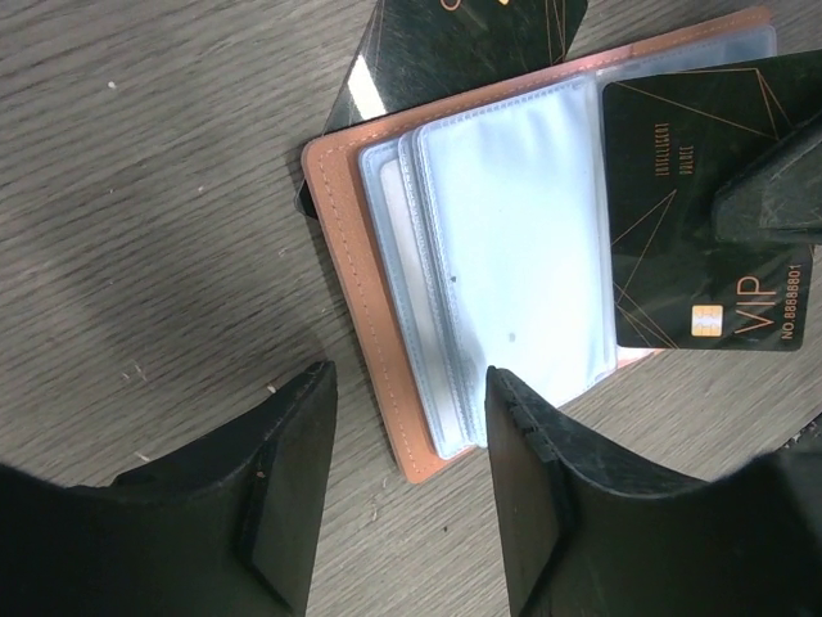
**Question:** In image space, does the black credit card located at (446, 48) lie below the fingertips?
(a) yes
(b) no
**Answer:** b

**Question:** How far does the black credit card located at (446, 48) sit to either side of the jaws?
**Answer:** 1.1 cm to the right

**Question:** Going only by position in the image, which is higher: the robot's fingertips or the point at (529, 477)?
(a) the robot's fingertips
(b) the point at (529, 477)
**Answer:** a

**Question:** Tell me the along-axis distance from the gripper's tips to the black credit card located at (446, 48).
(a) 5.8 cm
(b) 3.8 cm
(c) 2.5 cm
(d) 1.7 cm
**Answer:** a

